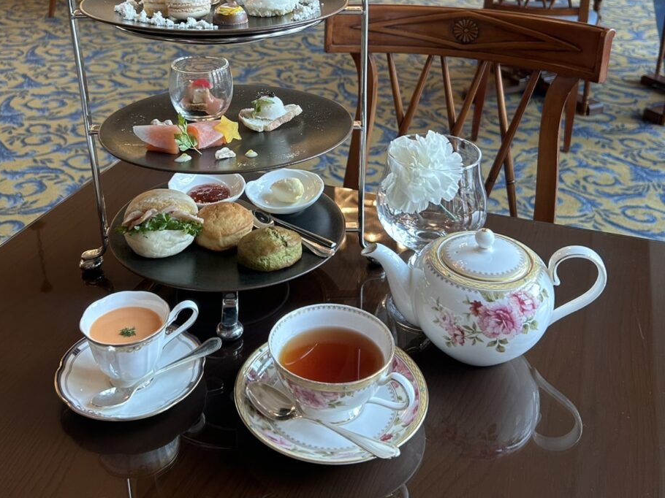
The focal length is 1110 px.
Depth estimate for the stand's bottom tier plate located at (226, 263), please. Round it. 103 centimeters
How far off is the stand's top tier plate located at (222, 33) from whoever took this picture? Round it. 94 centimeters
What's the range from the camera to the stand's middle tier plate located at (267, 146)? Round it. 102 centimeters
Which one is more distant from the lens: the white porcelain teapot or the surface at (599, 255)? The surface at (599, 255)
Is the silver tiered stand located at (80, 16) more than 80 centimeters from where the picture was taken? Yes
How do the surface at (457, 200) and the surface at (482, 280) compare, which is closer to the camera? The surface at (482, 280)
